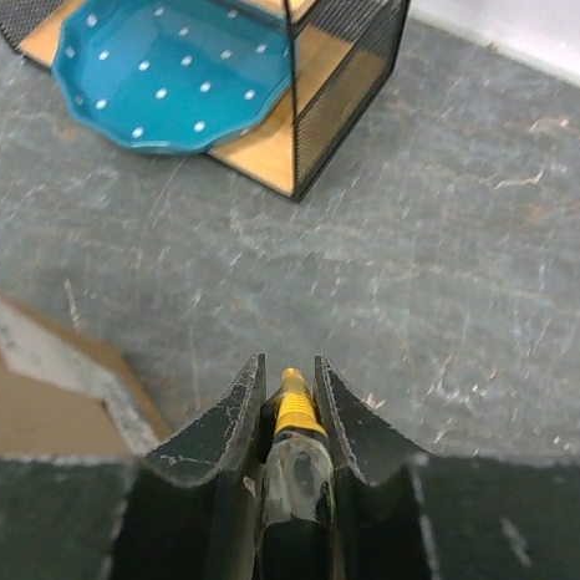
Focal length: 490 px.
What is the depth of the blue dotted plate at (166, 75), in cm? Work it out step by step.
Physical span ≈ 18.5 cm
Edges: (55, 76), (289, 76)
Apparent span = 289 − 55 = 234 px
Depth = focal length × physical span / apparent span = 490 × 18.5 / 234 = 38.7 cm
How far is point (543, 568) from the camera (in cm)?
3.0
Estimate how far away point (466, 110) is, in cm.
41.2
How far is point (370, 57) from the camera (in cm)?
35.6
